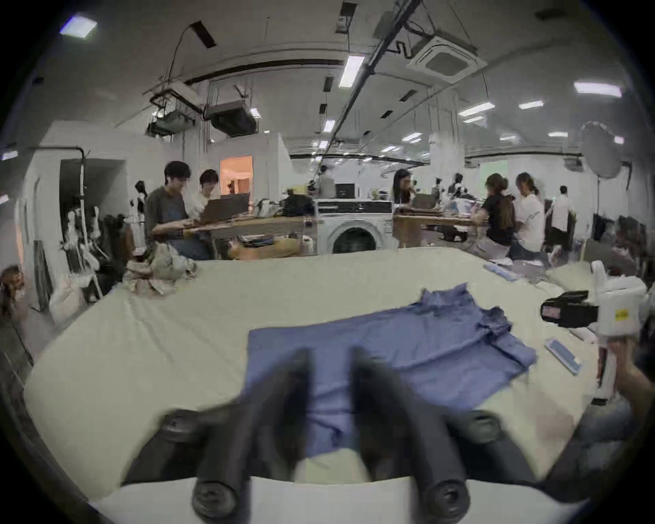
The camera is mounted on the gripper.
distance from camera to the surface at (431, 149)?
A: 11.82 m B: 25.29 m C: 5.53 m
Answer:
C
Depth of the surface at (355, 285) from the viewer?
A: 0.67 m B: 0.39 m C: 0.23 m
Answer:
A
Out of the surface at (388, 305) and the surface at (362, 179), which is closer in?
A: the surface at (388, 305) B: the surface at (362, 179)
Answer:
A
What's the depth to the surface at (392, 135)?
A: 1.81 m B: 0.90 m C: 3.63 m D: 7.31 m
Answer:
D
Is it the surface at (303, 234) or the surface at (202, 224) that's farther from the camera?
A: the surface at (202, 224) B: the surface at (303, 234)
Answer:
B
